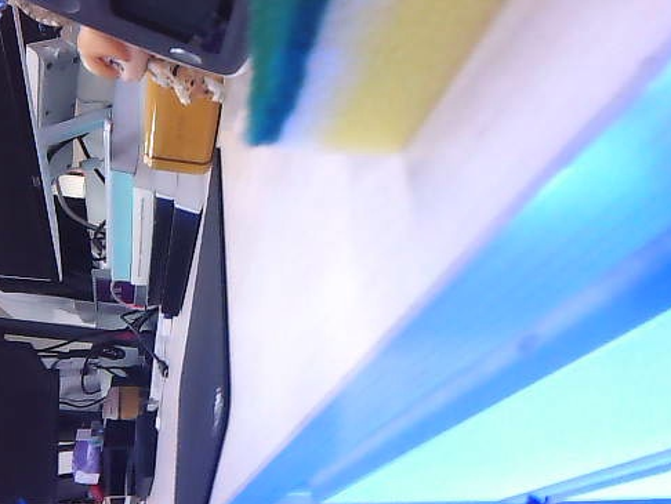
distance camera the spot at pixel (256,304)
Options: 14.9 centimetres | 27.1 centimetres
27.1 centimetres
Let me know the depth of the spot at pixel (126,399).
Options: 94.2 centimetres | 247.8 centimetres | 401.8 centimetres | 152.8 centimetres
152.8 centimetres
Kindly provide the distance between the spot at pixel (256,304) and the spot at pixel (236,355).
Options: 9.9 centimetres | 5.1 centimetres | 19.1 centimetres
5.1 centimetres
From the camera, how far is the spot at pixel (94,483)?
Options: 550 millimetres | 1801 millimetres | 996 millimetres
1801 millimetres
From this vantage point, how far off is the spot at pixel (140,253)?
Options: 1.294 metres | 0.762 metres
0.762 metres
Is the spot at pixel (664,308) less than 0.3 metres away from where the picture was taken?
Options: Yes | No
Yes
